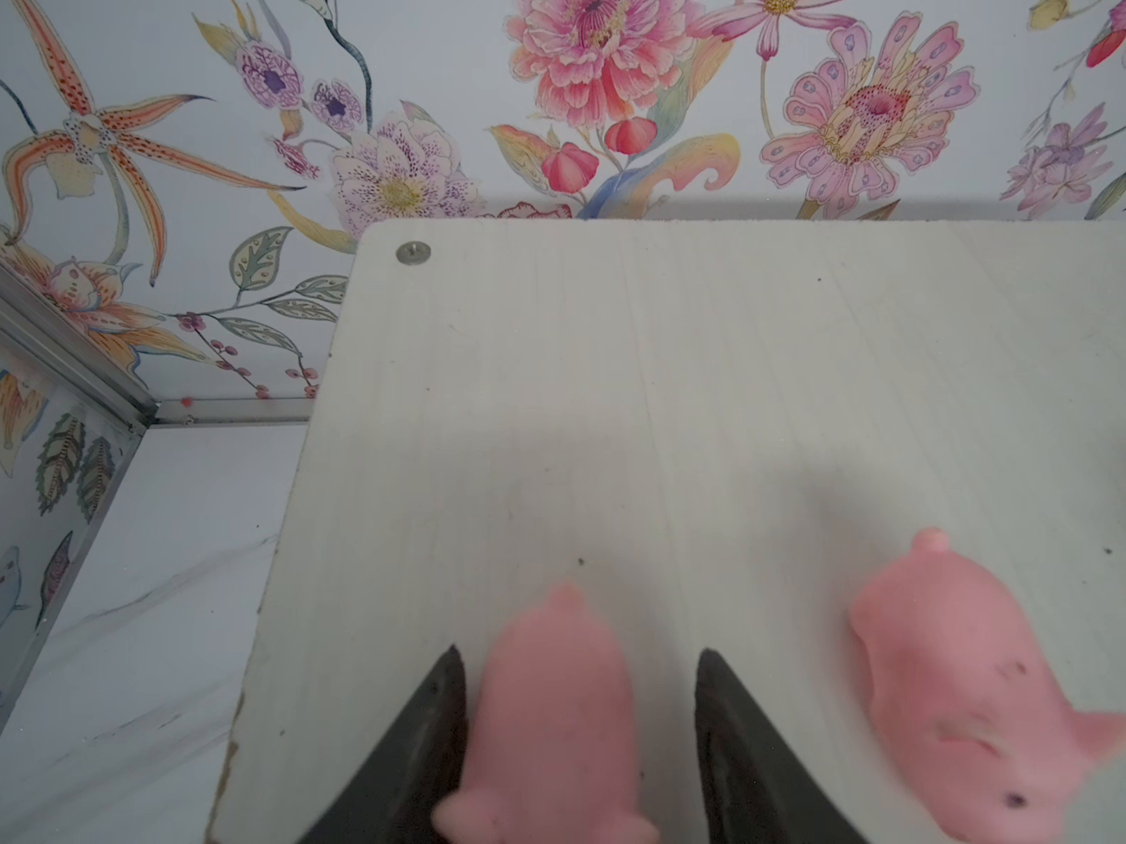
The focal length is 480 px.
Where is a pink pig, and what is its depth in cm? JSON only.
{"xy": [994, 748], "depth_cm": 7.9}
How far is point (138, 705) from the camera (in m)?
0.38
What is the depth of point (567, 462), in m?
0.13
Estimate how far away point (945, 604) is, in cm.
9.3
